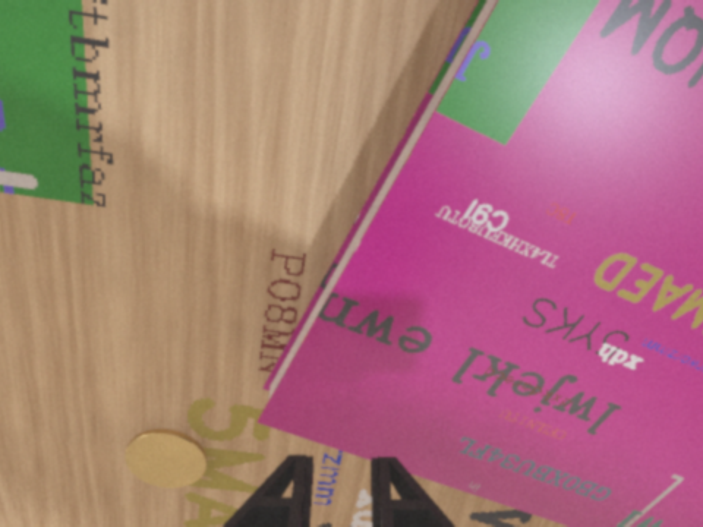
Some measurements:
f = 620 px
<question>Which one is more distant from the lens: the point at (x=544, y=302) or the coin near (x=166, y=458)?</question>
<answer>I think the coin near (x=166, y=458).</answer>
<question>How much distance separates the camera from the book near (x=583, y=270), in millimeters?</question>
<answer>It's 135 mm away.</answer>
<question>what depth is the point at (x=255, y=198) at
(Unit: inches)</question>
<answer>About 5.5 in from the camera.</answer>
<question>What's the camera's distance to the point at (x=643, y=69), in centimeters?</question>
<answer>Depth: 11.3 cm.</answer>
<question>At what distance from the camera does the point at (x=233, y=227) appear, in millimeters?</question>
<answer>The depth is 144 mm.</answer>
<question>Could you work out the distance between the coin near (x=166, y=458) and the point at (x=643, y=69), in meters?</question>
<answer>Straight line: 0.159 m.</answer>
